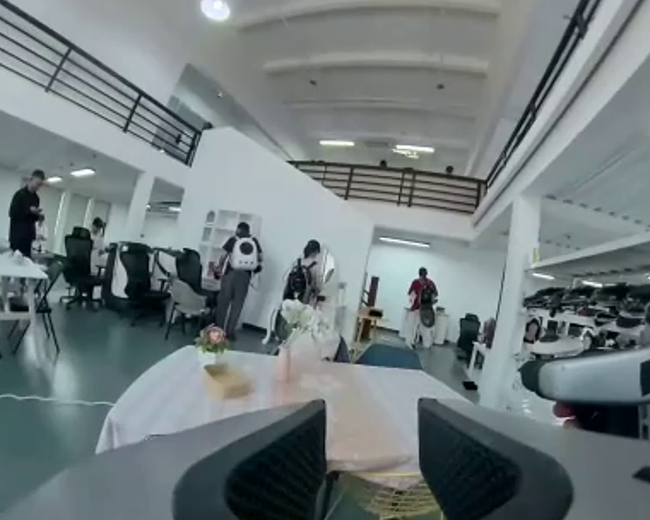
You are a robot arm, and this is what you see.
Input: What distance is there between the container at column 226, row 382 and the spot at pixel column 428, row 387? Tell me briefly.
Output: Roughly 0.79 meters in a straight line.
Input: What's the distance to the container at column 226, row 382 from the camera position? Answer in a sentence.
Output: The container at column 226, row 382 sits about 0.74 meters away.
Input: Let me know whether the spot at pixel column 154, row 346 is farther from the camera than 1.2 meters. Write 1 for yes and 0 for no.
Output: 1
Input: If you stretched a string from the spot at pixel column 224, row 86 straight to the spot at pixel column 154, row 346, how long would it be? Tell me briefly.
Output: About 4.96 meters.
